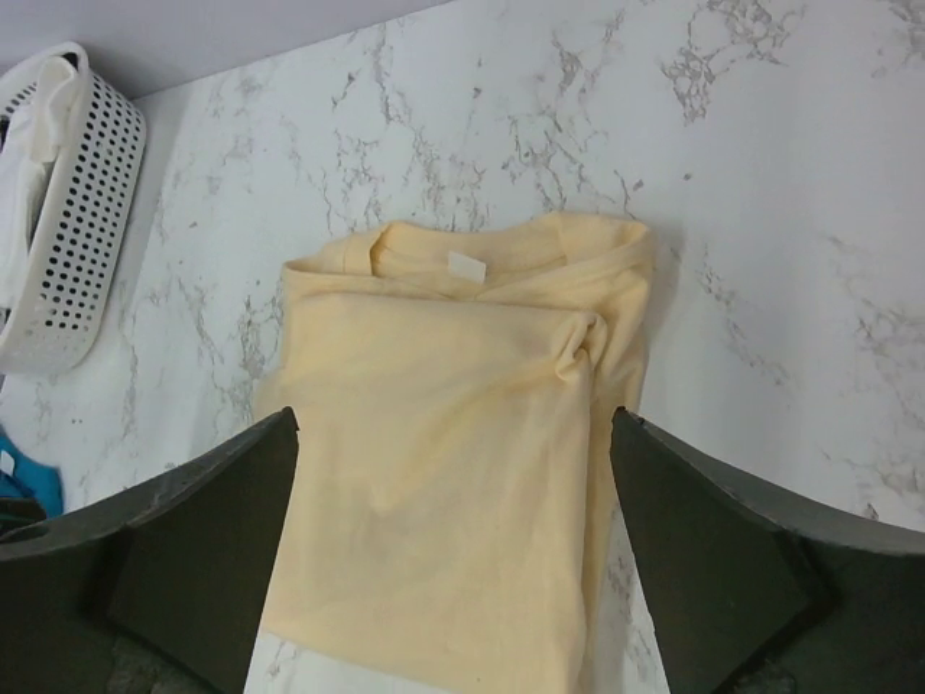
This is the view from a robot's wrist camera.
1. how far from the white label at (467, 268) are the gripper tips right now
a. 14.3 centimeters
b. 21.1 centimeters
b. 21.1 centimeters
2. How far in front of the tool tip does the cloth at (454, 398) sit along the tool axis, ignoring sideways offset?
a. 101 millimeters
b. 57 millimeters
a. 101 millimeters
